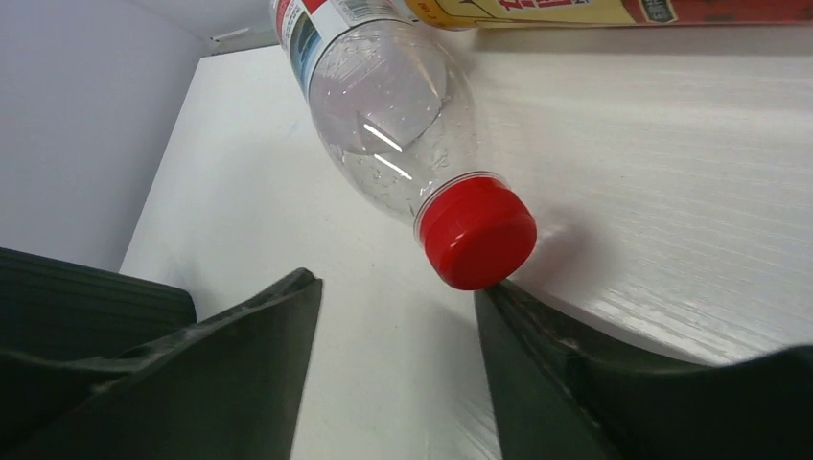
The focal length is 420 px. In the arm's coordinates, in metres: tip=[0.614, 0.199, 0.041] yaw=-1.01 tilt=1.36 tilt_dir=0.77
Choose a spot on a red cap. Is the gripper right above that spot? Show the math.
Red cap: pixel (478, 225)
Going straight down, the gripper lands at: (444, 292)
Offset right in the image ≈ 0.050 m
Offset up in the image ≈ -0.001 m
Image right, in the arm's axes = (cos(yaw), sin(yaw)) = (cos(-1.01), sin(-1.01)) = (0.532, -0.847)
Image up, in the arm's axes = (-sin(yaw), cos(yaw)) = (0.847, 0.532)
Move = offset right * image right + offset up * image up = 0.050 * (0.532, -0.847) + (-0.001) * (0.847, 0.532) = (0.026, -0.043) m
Goal = tip + move = (0.614, 0.199) + (0.026, -0.043) = (0.640, 0.156) m
Distance to move = sqrt(0.026^2 + (-0.043)^2) = 0.050 m
Lined up (within 0.02 m)? 0.050 >= 0.02, so no
